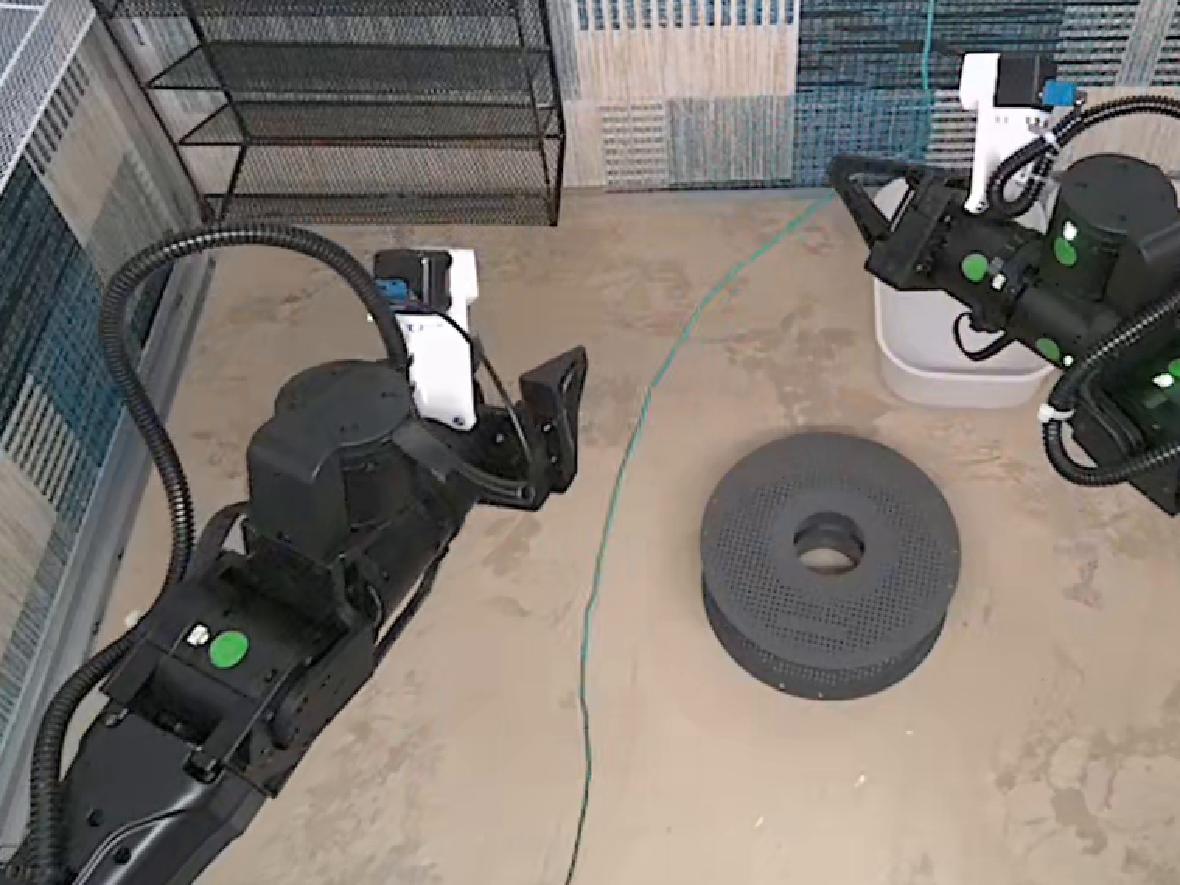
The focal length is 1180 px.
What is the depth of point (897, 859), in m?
0.819
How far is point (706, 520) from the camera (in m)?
0.923
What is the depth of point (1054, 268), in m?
0.607
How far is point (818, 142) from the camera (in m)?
1.239
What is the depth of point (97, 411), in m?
1.080
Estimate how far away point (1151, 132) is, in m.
1.243
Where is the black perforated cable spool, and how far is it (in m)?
(868, 629), 0.861 m
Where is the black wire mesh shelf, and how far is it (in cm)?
(310, 48), 112.7 cm
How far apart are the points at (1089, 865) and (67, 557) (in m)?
0.861
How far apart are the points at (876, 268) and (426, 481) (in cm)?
27.6
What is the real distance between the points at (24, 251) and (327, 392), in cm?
62.9
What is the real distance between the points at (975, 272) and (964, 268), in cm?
0.7
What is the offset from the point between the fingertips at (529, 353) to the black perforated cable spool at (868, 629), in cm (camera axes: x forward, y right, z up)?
16.2, 22.2, -20.7
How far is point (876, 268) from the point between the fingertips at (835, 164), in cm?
9.8
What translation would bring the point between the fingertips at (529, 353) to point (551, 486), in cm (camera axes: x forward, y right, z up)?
-7.3, 2.3, -6.8
